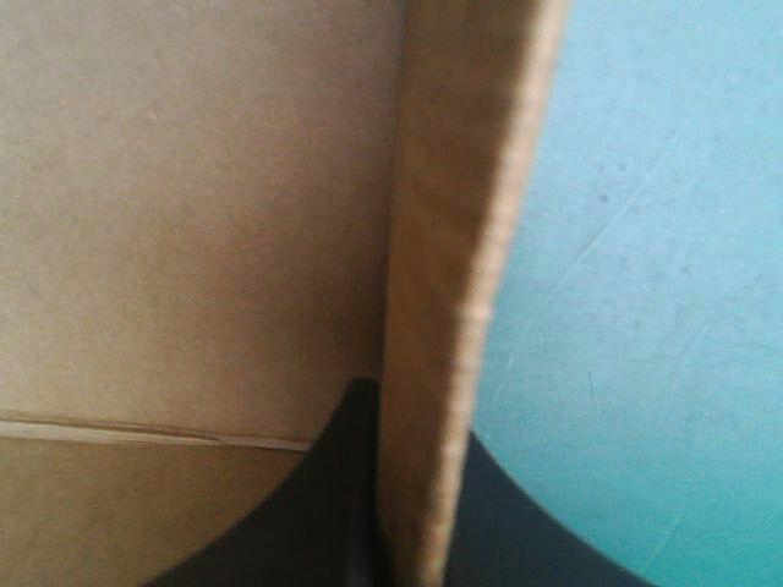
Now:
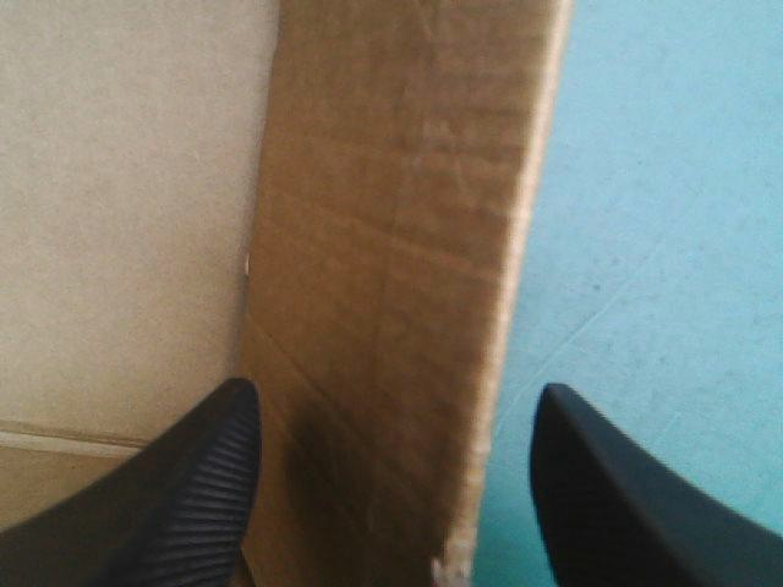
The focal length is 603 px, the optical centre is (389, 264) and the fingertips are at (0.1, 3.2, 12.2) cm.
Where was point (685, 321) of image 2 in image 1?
[707, 224]
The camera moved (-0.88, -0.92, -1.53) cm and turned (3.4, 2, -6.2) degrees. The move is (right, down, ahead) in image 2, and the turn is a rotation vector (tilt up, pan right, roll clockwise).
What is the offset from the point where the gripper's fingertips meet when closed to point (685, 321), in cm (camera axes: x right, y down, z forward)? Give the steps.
Match in image 1: (707, 224)
Lens distortion: small
Without the rotation = (707, 224) rotated by (-3.4, -2, 6.2) degrees = (681, 293)
Parallax in y = 293 - 321 = -28 px
Pixels from centre = 293 - 264 = 29 px
Depth = (focal length * move down - pixels from centre * move ahead) / parallax = (603 * (-0.92) - 29 * (-1.53)) / (-28) = (-554.76 - (-44.37)) / (-28) = -510.39 / (-28) = 18.2 cm
Right of the camera = (x - centre x) * depth / focal length = (685 - 389) * 18.2 / 603 = 8.9 cm
Down from the camera = (y - centre y) * depth / focal length = (321 - 264) * 18.2 / 603 = 1.7 cm
From the fingertips = (right, down, depth) - fingertips = (8.9, 1.7, 18.2) - (0.1, 3.2, 12.2) = (8.8, -1.5, 6.0) cm
Between the fingers? no
